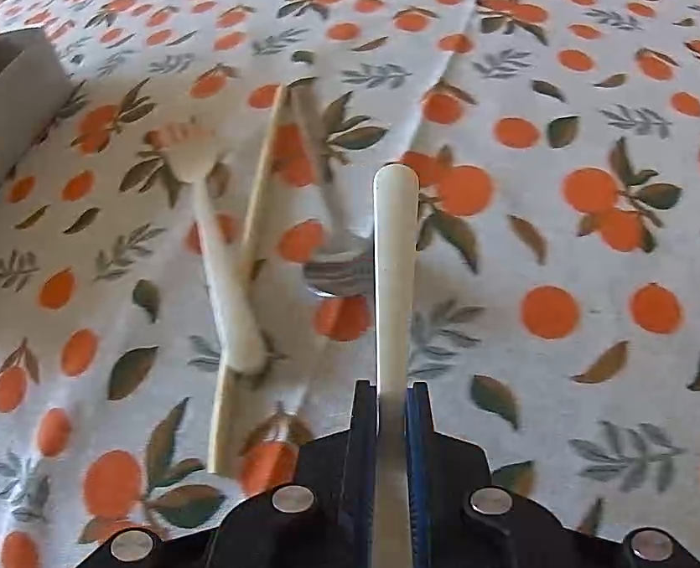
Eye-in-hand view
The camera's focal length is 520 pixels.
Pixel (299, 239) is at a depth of 8.0 inches.
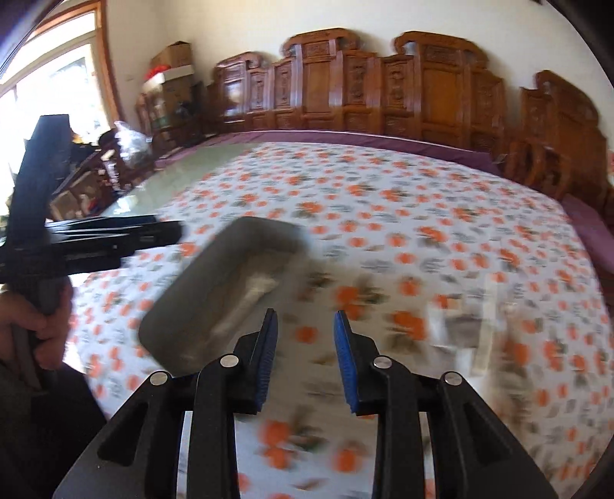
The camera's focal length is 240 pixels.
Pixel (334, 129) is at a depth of 48.4 inches.
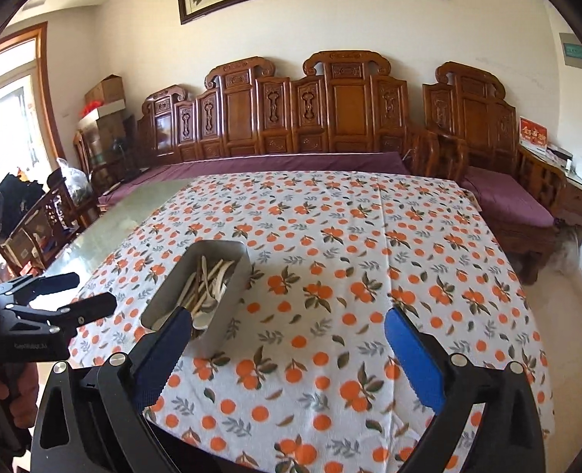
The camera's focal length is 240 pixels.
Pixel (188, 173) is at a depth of 53.4 inches.
